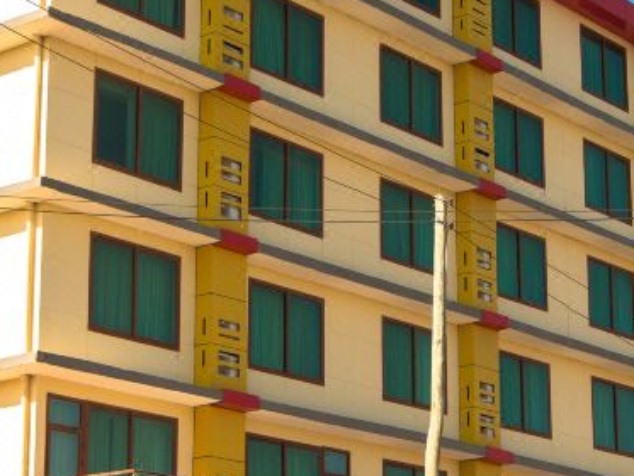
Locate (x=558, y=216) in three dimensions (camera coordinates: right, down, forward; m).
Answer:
(7.07, -0.62, 52.66)

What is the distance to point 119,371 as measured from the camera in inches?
1476

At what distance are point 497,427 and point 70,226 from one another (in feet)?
51.4

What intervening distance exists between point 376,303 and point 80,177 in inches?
414

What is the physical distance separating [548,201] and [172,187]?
16097 millimetres

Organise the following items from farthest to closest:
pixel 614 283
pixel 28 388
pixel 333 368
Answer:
pixel 614 283 → pixel 333 368 → pixel 28 388

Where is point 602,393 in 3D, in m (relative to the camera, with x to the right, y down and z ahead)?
(8.67, 4.72, 54.36)

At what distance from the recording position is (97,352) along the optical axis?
37974 millimetres

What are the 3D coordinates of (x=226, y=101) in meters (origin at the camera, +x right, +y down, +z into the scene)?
(-2.09, -3.17, 41.71)

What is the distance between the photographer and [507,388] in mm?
50231

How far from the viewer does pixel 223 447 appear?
39758mm

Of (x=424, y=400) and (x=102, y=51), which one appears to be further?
(x=424, y=400)

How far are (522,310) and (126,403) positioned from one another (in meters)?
16.0

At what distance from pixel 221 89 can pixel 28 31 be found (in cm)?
516

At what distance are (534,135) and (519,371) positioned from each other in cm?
725

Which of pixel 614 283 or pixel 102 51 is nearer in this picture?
pixel 102 51

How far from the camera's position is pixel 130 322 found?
128ft

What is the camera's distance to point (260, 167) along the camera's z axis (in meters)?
43.1

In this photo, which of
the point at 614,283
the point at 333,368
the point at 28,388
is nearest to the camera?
the point at 28,388

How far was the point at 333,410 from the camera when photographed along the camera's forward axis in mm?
43666

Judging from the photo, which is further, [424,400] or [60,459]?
[424,400]

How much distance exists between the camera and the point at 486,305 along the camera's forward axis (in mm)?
48777

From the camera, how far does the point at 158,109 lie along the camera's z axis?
40.5 m
